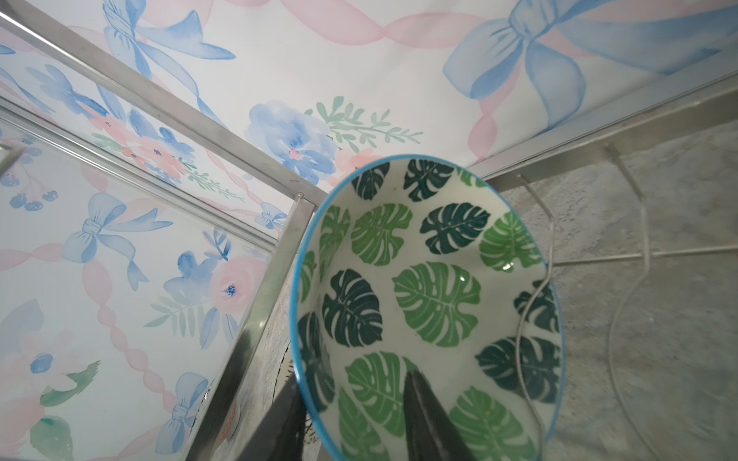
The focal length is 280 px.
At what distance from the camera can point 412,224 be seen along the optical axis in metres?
0.154

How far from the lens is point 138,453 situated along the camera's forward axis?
1.741 feet

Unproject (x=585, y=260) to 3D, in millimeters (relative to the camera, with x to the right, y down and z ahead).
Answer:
(129, 17, 173)

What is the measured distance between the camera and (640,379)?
13.6 cm

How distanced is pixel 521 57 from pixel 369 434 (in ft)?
0.842

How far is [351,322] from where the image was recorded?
0.444ft

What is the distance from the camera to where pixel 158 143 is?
0.490 m

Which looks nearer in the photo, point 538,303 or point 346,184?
point 346,184

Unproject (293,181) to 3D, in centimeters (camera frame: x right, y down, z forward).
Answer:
(-4.9, -3.0, 17.6)

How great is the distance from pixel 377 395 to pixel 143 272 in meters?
0.684

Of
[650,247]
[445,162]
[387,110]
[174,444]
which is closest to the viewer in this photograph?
[445,162]

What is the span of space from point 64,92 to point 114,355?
462 millimetres

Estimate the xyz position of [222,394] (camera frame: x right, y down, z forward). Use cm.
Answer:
(-7.3, 7.7, 13.7)

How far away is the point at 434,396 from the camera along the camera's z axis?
3.36 inches

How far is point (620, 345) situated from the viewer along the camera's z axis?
0.146 m

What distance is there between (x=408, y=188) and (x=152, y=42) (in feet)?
1.204

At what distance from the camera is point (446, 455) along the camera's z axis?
0.066 meters

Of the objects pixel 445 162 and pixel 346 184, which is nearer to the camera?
pixel 346 184

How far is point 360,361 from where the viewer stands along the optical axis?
0.129 metres

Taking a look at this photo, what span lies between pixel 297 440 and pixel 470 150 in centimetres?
29.6

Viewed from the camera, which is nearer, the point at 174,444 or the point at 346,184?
the point at 346,184

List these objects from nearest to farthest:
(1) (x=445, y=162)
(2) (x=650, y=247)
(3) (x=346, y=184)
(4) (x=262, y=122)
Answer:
(3) (x=346, y=184) < (1) (x=445, y=162) < (2) (x=650, y=247) < (4) (x=262, y=122)

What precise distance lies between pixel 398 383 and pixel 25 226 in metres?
0.760
